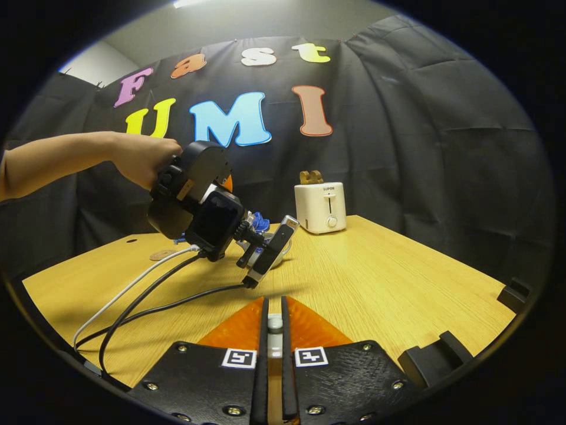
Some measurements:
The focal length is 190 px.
(1) Would the point at <379, 227> be farther from the viewpoint than the wooden table near <396, 283>?
(A) No
(B) Yes
Solution: (B)
(2) distance from camera to the point at <385, 183>?
(A) 70.4 cm
(B) 45.9 cm
Solution: (A)
(3) How far from the point at <379, 227> is the wooden table near <396, 283>?
(A) 36.0 cm
(B) 58.8 cm
Solution: (A)
(4) Nearer to camera: the point at <396, 128>, or the point at <214, 349>?
(A) the point at <396, 128>
(B) the point at <214, 349>
Solution: (B)
